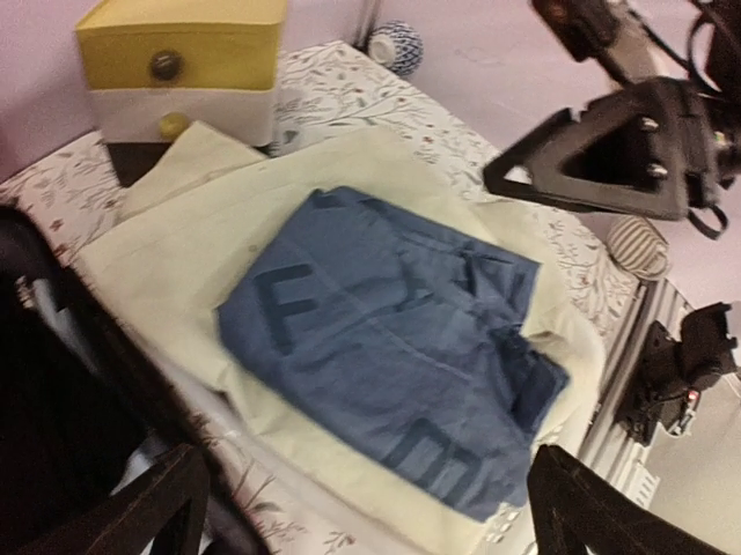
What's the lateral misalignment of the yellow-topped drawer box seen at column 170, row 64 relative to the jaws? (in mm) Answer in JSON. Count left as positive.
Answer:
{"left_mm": 168}
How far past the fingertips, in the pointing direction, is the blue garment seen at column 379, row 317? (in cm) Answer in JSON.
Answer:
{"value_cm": 16.2}
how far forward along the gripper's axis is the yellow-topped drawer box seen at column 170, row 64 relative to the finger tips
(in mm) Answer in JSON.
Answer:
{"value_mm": 261}
